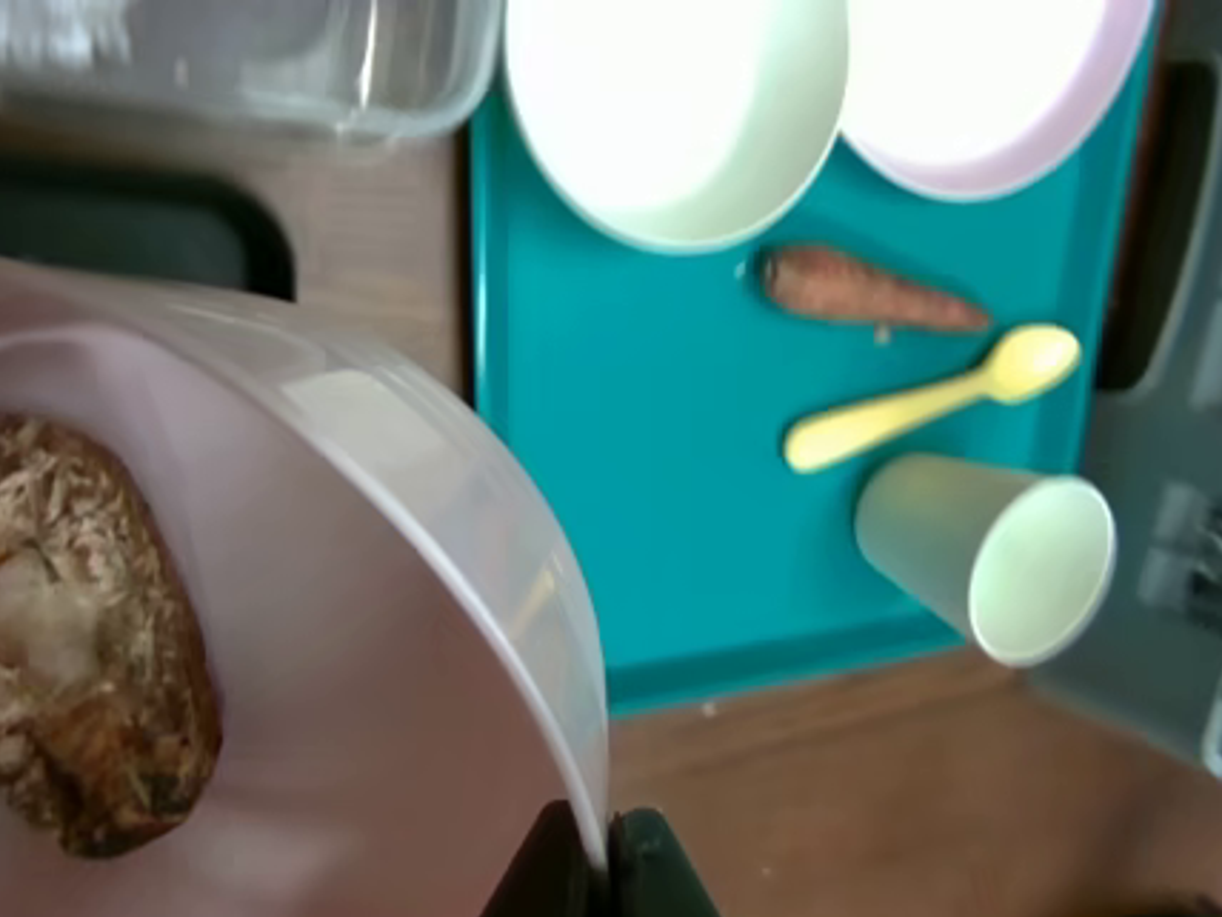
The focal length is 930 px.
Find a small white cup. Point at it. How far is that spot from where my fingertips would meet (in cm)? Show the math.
Where the fingertips would meet: at (594, 846), depth ~ 9.5 cm
Small white cup: at (989, 538), depth ~ 34.4 cm
Forward = object depth - fingertip depth = 34.4 - 9.5 = 24.9 cm
Right of the fingertips ~ 14.4 cm
Down from the fingertips ~ -2.6 cm
Total distance = sqrt(forward**2 + right**2 + down**2) = sqrt(24.9**2 + 14.4**2 + (-2.6)**2) = 28.9 cm
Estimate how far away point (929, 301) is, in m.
0.381
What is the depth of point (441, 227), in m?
0.317
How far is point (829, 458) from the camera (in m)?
0.399
